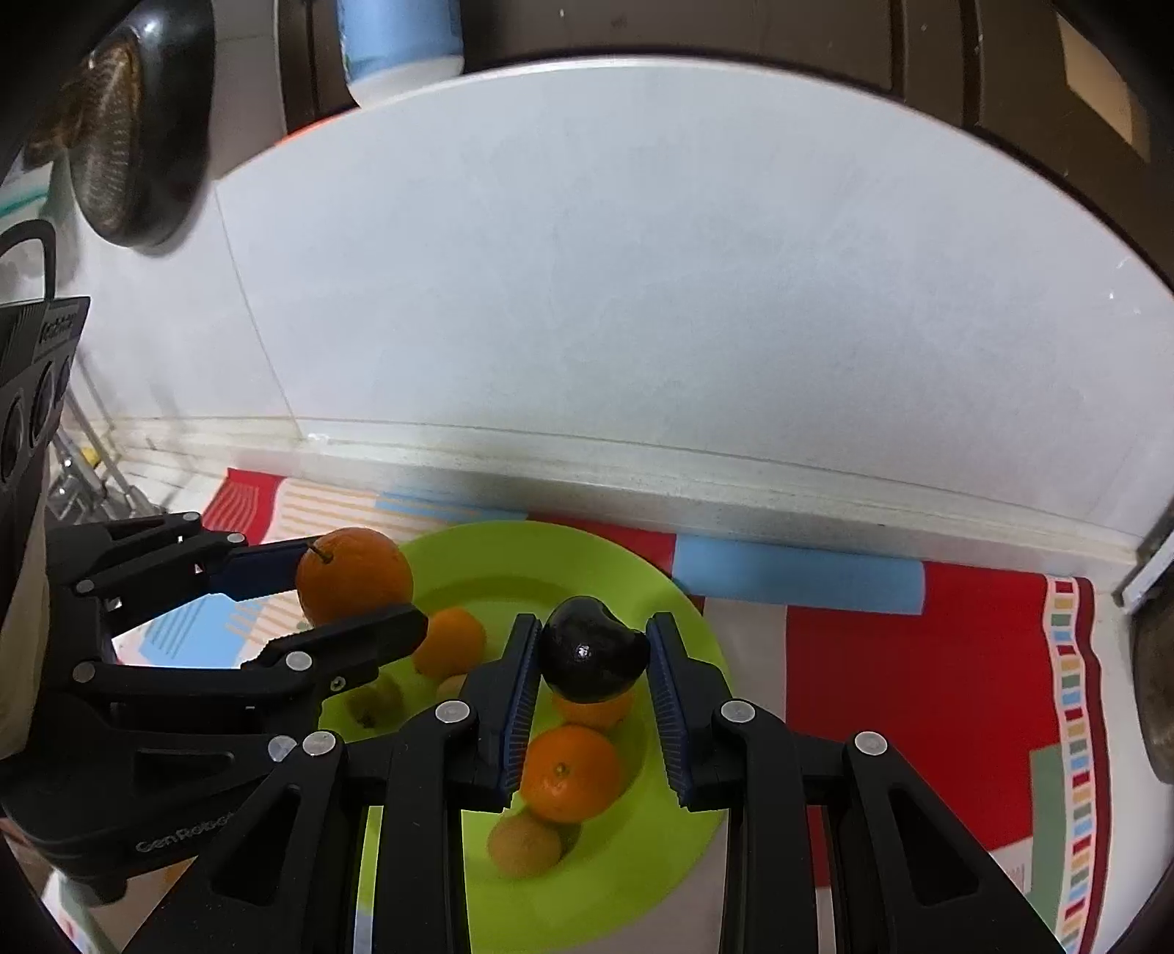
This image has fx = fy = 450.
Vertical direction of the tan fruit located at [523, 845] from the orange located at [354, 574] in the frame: down
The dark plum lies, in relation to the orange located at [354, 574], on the right side of it in the image.
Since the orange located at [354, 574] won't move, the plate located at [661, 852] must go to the left in the image to meet it.
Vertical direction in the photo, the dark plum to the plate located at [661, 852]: down.
